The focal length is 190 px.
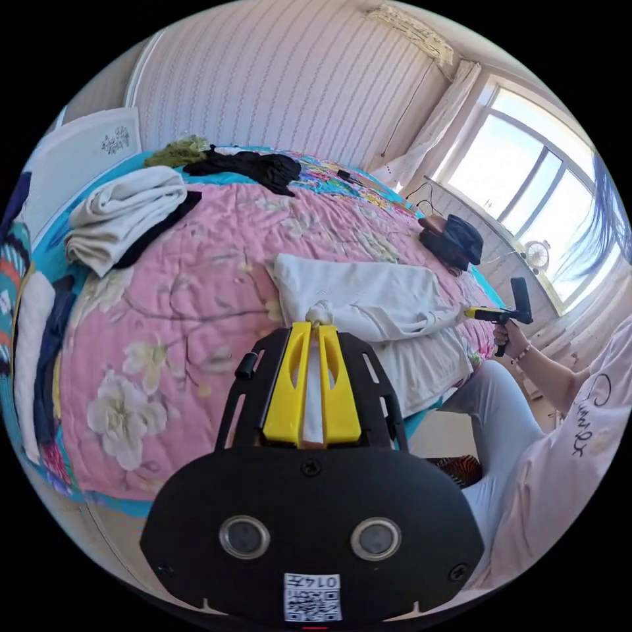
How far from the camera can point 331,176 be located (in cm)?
112.0

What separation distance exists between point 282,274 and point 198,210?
0.40 meters

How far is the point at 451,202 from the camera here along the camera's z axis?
159.1cm

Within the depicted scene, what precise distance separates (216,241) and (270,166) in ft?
2.53

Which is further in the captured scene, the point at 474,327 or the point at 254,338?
the point at 474,327

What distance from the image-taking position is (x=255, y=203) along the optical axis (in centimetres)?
55.1

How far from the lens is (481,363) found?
558mm

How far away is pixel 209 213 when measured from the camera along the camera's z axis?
439 mm

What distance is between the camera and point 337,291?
407mm

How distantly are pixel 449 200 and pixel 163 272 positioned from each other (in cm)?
265.7

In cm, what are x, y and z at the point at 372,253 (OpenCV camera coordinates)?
(18.6, -24.0, 61.8)

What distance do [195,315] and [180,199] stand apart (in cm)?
40.6

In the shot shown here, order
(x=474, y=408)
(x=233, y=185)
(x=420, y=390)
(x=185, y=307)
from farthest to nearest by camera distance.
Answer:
(x=233, y=185) → (x=474, y=408) → (x=420, y=390) → (x=185, y=307)

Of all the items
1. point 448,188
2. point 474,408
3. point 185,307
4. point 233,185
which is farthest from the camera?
point 448,188

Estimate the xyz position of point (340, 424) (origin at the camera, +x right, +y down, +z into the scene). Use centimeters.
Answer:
(0.8, 3.9, 6.4)

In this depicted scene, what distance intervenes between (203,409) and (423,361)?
0.43 meters

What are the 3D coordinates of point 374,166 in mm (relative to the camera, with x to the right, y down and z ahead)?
(699, -1973, 1805)

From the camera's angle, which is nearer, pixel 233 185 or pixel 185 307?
pixel 185 307

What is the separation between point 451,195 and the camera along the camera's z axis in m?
1.57

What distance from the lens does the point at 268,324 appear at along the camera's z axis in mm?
312

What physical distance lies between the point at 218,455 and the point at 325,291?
37.0 cm

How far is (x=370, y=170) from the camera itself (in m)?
1.86

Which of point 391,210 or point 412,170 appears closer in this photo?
point 391,210
